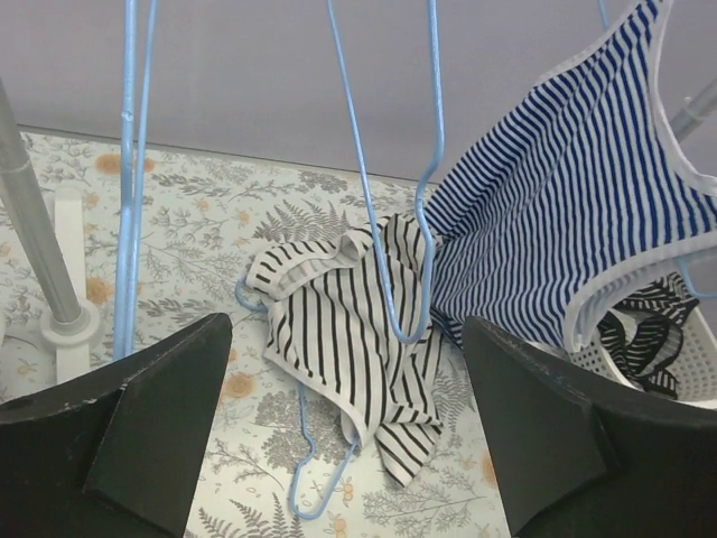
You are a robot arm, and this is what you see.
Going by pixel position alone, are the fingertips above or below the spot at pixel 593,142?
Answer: below
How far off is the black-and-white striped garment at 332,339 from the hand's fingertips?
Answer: ~39.6 centimetres
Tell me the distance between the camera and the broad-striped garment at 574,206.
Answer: ~43.0 centimetres
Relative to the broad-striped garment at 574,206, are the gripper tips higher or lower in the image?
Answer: lower
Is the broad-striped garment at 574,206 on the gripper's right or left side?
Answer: right
